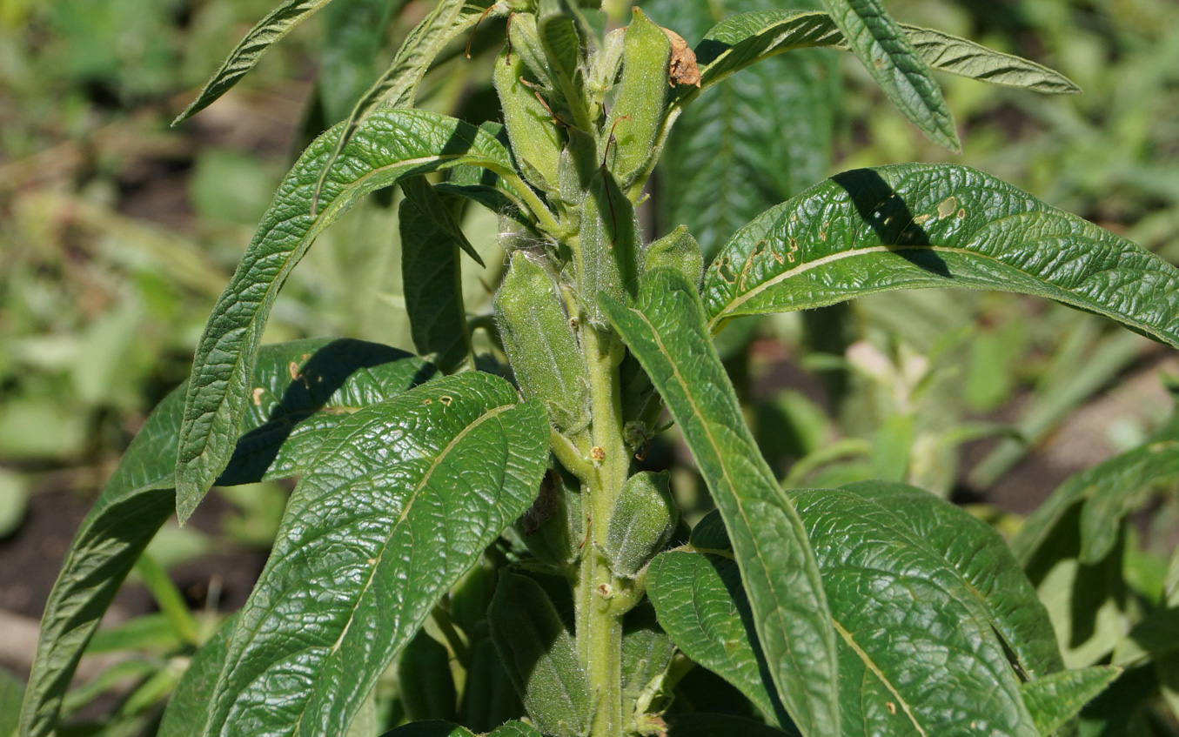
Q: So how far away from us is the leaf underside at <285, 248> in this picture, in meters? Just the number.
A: 0.223
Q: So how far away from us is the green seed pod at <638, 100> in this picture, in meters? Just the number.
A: 0.229
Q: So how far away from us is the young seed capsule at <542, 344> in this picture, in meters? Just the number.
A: 0.239
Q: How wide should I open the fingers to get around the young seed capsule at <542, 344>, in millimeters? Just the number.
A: 10
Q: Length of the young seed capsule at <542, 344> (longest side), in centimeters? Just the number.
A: 2.8
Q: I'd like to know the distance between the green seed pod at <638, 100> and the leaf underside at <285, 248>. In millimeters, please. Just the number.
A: 54
